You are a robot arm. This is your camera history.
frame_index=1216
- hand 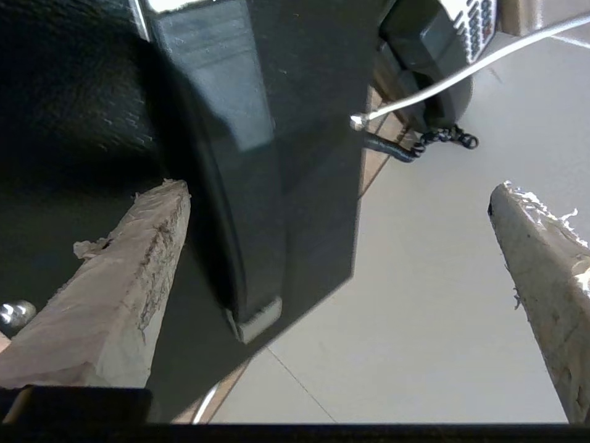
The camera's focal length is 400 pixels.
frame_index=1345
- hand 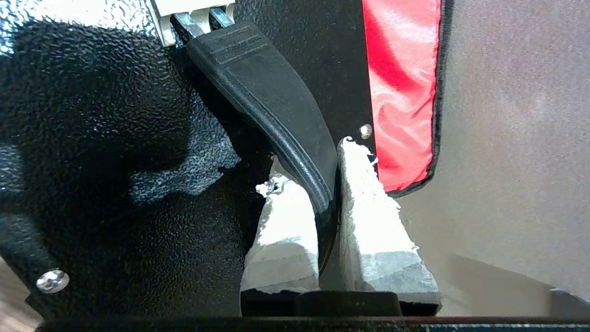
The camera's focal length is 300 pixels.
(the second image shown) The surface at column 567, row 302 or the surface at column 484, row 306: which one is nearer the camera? the surface at column 567, row 302
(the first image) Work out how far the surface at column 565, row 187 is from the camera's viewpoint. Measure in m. 0.503 meters
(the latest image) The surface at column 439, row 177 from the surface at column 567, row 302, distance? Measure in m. 0.203 meters
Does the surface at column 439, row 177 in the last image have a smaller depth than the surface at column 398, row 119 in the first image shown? yes
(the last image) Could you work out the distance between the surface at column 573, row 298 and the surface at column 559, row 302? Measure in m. 0.020 meters
